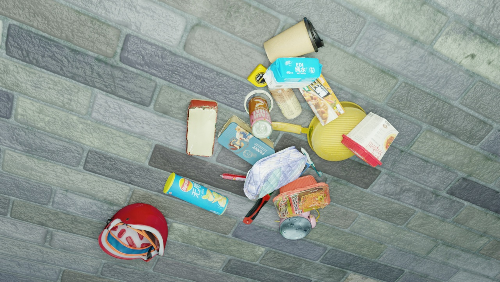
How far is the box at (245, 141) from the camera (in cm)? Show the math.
Edges: (227, 120), (274, 153)
Actual size parallel to the image plane ≈ 17.4 cm
Apparent size = sqrt((274 - 227)^2 + (153 - 120)^2) = 57 px
Focal length ≈ 360 px
Distance from the camera = focal length * actual size / apparent size = 360 * 17.4 / 57 = 109.9 cm
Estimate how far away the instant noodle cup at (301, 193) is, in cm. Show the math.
Edges: (273, 203), (328, 187)
Actual size parallel to the image plane ≈ 19.2 cm
Apparent size = sqrt((328 - 273)^2 + (203 - 187)^2) = 57 px
Distance from the camera = focal length * actual size / apparent size = 360 * 19.2 / 57 = 121.3 cm
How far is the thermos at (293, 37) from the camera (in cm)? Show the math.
Edges: (269, 60), (316, 31)
Actual size parallel to the image plane ≈ 14.5 cm
Apparent size = sqrt((316 - 269)^2 + (60 - 31)^2) = 55 px
Distance from the camera = focal length * actual size / apparent size = 360 * 14.5 / 55 = 94.9 cm
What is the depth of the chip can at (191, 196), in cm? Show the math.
Edges: (166, 181), (226, 208)
Actual size parallel to the image plane ≈ 21.9 cm
Apparent size = sqrt((226 - 166)^2 + (208 - 181)^2) = 66 px
Distance from the camera = focal length * actual size / apparent size = 360 * 21.9 / 66 = 119.5 cm
